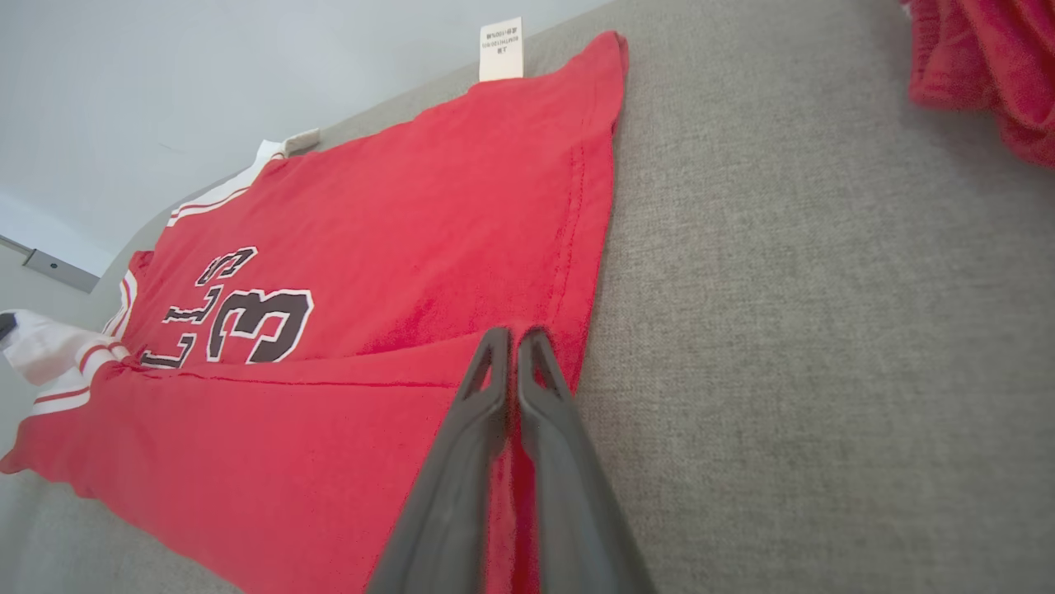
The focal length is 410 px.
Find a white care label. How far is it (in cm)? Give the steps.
Location: (504, 34)
Endpoints: (480, 49), (522, 49)
Size in pixels = 522 - 480 = 42 px
Physical size: about 2.4 cm
Depth = focal length * physical size / size in pixels = 410 * 2.4 / 42 = 23.4 cm
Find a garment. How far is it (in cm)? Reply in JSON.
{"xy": [320, 289], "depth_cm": 20.3}
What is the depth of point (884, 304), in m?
0.099
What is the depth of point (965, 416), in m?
0.084
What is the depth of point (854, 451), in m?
0.090
